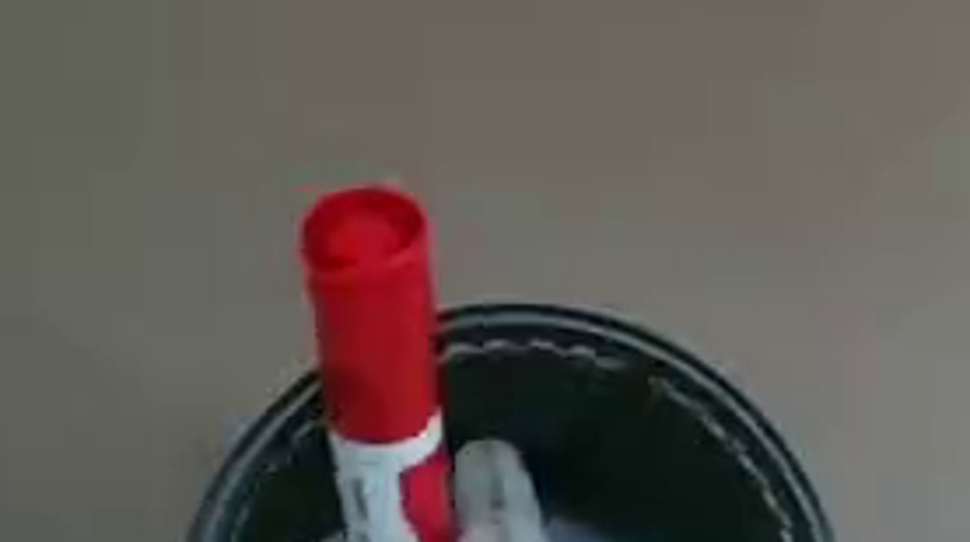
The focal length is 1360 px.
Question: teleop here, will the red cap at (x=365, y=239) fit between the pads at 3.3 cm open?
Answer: Yes.

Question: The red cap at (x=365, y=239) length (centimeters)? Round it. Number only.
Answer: 3

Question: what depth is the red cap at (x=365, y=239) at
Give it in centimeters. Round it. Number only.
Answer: 15

